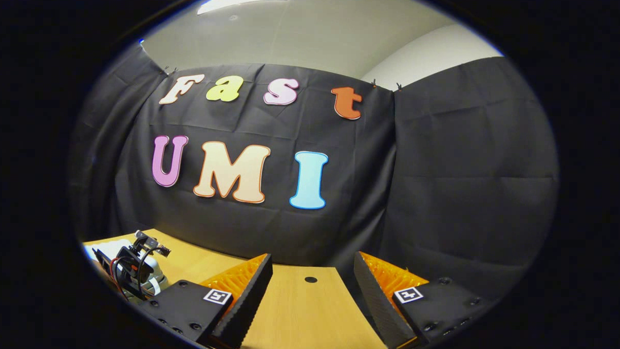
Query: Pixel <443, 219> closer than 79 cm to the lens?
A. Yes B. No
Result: A
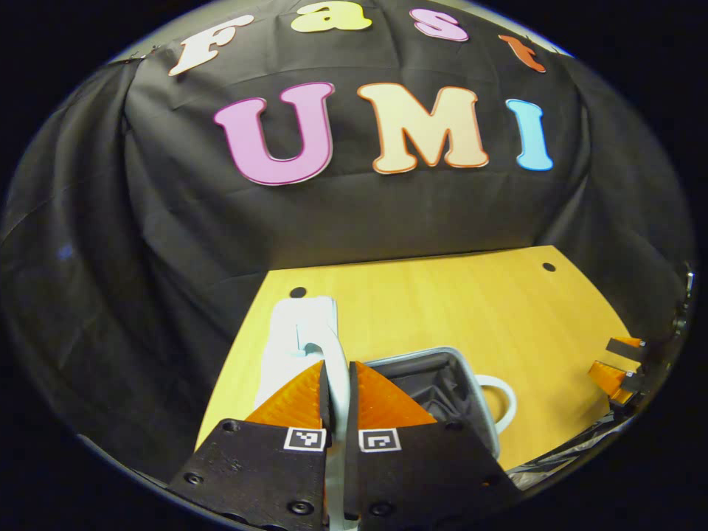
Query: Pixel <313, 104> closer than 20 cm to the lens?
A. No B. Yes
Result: A
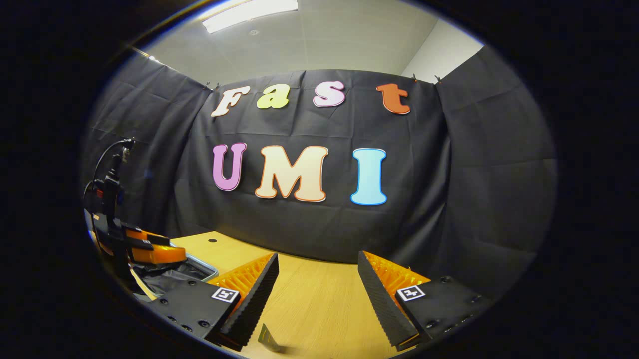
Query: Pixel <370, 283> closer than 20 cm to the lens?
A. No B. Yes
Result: B
